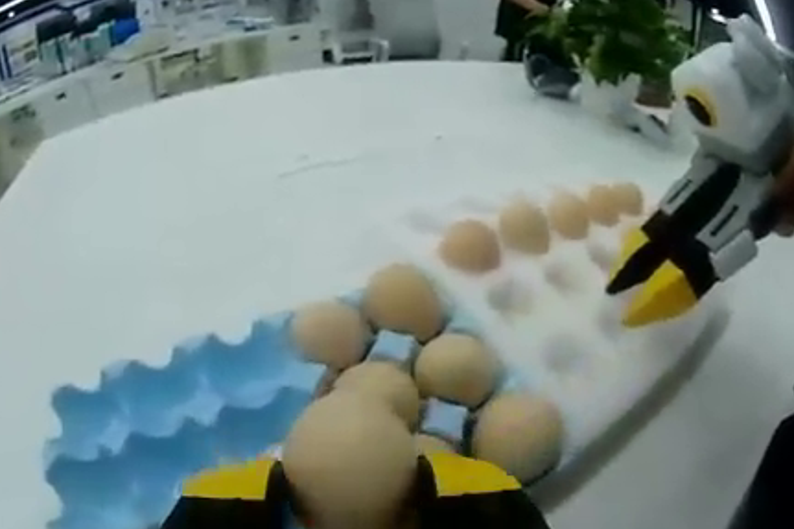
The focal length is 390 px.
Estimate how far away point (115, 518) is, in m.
0.13
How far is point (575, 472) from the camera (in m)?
0.16
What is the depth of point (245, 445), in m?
0.16
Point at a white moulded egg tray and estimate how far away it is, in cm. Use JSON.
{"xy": [544, 314], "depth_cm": 21.2}
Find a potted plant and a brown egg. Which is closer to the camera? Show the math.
Potted plant: at (618, 34), depth: about 51.1 cm
Brown egg: at (400, 301), depth: about 20.3 cm
Depths: 20.3 < 51.1
Closer: brown egg
